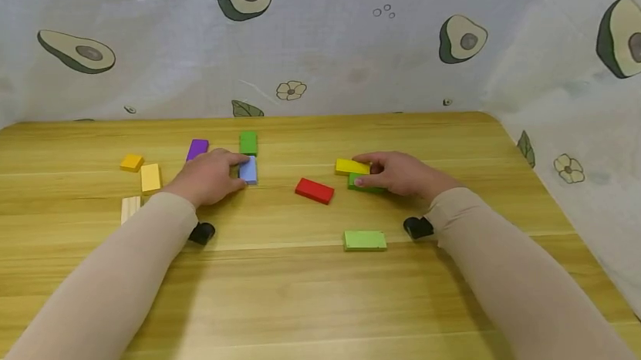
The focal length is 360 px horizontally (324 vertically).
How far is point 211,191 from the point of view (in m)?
0.509

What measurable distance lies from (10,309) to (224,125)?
0.439m

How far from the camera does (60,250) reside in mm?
497

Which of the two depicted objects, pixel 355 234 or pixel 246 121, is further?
pixel 246 121

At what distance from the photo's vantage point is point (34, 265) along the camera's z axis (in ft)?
1.576

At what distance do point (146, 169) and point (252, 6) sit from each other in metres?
0.343

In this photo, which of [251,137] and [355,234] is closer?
[355,234]

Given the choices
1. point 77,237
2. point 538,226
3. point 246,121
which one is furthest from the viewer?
point 246,121

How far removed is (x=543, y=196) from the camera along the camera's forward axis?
0.658 metres

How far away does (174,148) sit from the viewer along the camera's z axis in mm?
627

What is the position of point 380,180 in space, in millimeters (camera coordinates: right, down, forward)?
(93, -1, 588)

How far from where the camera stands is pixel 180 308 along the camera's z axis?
481mm

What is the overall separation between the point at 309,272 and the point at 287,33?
16.12 inches

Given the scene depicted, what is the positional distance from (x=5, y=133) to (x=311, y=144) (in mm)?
574

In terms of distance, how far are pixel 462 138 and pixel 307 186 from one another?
0.336 metres

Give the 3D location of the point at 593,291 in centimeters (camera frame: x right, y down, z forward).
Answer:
(37.7, 17.0, 56.7)

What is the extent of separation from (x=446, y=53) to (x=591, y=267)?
42.3 cm

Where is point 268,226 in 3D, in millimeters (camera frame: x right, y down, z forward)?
(-83, 81, 568)

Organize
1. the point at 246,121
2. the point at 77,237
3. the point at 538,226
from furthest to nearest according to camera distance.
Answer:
the point at 246,121 → the point at 538,226 → the point at 77,237

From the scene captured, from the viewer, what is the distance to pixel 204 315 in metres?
0.481

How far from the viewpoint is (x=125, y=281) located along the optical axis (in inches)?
14.11

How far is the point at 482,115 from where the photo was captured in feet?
2.514
